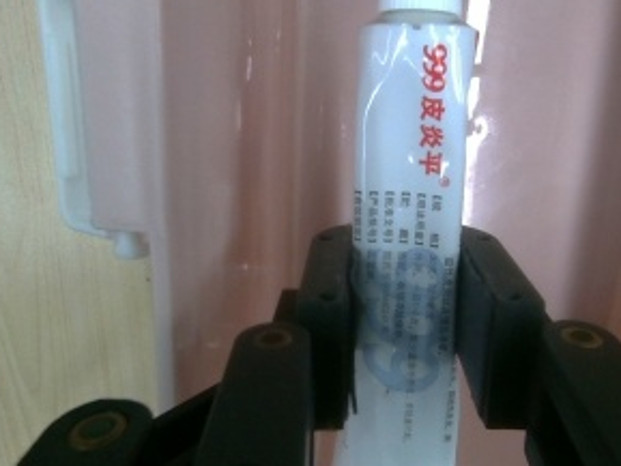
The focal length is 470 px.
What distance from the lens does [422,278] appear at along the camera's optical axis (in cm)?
8.8

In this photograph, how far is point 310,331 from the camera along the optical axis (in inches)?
2.95

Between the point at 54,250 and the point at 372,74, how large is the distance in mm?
178

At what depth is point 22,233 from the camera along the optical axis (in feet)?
0.685

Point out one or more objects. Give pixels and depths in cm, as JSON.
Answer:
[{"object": "white ointment tube", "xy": [409, 211], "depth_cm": 8.6}, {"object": "pink box", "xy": [591, 136], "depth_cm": 17.9}]

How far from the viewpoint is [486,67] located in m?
0.175

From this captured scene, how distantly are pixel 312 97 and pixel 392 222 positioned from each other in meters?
0.110

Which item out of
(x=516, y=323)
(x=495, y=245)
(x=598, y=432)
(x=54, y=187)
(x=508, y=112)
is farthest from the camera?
(x=54, y=187)

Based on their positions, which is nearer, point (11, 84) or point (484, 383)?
point (484, 383)

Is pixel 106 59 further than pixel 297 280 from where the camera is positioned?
No

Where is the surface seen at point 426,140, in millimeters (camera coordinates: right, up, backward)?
(21, 17, -84)

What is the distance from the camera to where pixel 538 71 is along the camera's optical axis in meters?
0.174

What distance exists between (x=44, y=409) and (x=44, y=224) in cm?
9.2

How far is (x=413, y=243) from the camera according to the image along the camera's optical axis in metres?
0.087

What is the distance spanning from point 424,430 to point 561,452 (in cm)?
3.6

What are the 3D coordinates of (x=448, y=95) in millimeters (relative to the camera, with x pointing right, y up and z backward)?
(25, 25, -82)

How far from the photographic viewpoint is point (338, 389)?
7.6cm

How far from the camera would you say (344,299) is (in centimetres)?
7.5
